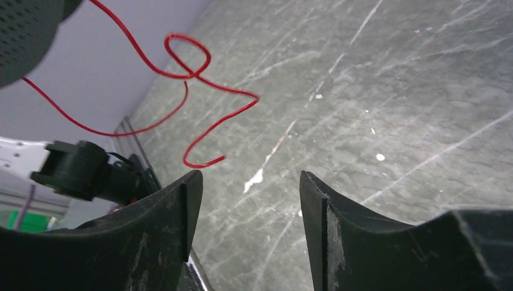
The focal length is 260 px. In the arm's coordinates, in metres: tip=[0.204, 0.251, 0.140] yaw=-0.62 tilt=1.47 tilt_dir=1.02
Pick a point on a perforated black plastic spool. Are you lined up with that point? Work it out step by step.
Perforated black plastic spool: at (31, 17)
Spot straight below the gripper: (342, 228)
Offset right in the picture ≈ -0.046 m
Offset up in the picture ≈ 0.052 m
Picture right, in the arm's axes = (cos(yaw), sin(yaw)) = (cos(-0.62), sin(-0.62)) = (0.814, -0.581)
Picture up, in the arm's axes = (-sin(yaw), cos(yaw)) = (0.581, 0.814)
Move = offset right × picture right + offset up × picture up = -0.046 × (0.814, -0.581) + 0.052 × (0.581, 0.814) = (-0.007, 0.069) m
Target = tip + move = (0.204, 0.251) + (-0.007, 0.069) = (0.197, 0.320) m
Distance to move = √((-0.007)² + 0.069²) = 0.069 m
Lined up (within 0.02 m)? 0.069 ≥ 0.02, so no
